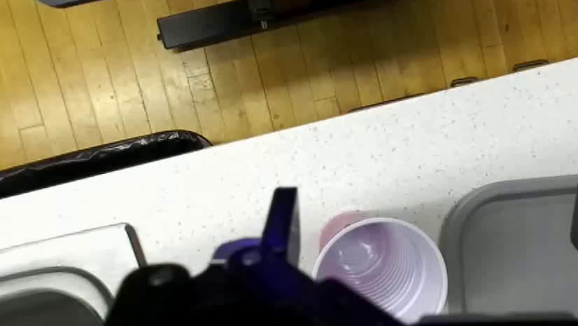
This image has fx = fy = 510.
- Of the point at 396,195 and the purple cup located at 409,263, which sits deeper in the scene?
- The point at 396,195
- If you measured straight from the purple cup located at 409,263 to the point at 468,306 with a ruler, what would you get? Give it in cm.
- 11.6 cm
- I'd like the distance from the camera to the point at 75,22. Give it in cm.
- 127.1 cm
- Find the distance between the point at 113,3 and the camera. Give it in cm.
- 126.9 cm
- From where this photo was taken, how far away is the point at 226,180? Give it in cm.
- 44.5 cm
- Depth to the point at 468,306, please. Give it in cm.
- 46.0 cm
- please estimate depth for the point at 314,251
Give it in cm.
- 45.2 cm
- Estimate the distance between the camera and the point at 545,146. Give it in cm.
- 45.1 cm
